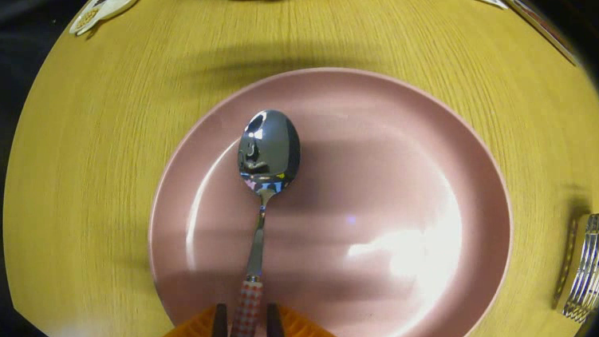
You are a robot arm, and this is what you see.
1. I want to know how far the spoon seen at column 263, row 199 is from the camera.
About 146 millimetres.
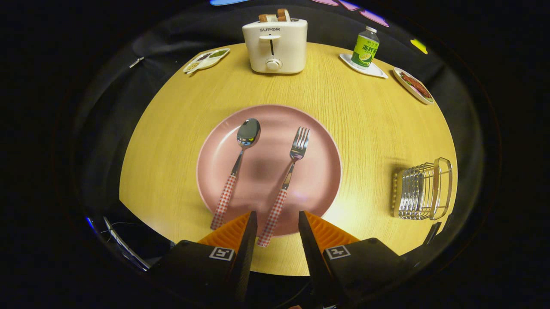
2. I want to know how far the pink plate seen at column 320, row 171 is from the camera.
About 191 millimetres.
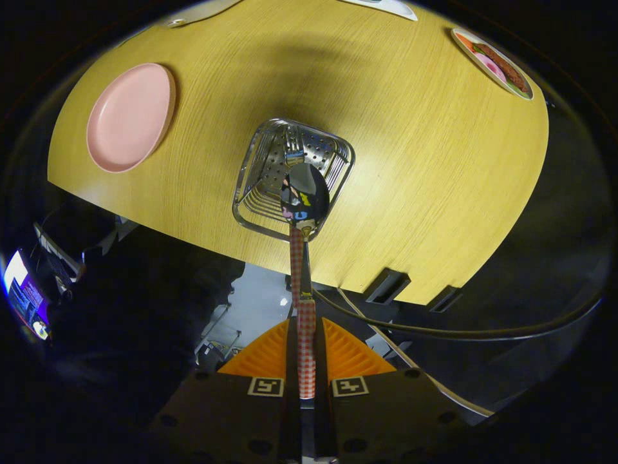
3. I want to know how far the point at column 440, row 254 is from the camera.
About 304 millimetres.
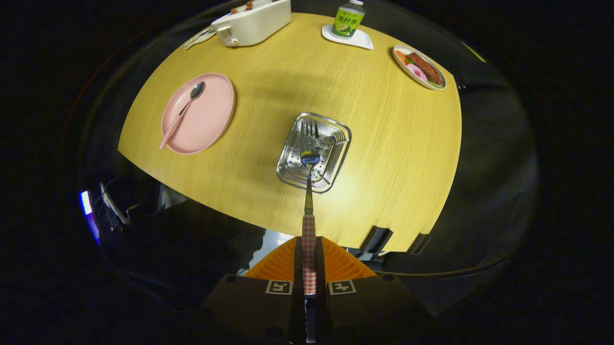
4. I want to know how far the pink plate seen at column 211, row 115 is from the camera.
About 255 millimetres.
